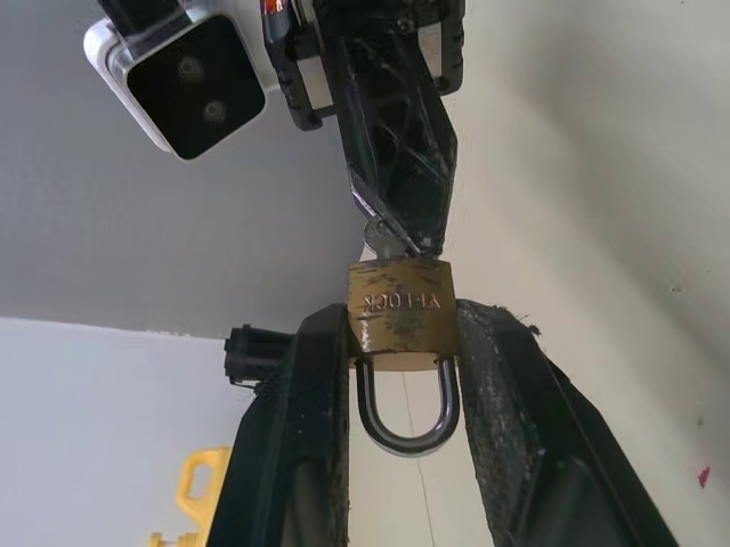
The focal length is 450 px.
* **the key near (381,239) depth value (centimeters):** 11.1
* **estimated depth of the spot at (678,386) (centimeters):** 15.5
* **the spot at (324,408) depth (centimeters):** 6.5
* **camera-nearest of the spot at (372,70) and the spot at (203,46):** spot at (372,70)
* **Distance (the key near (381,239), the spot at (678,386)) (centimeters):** 12.3
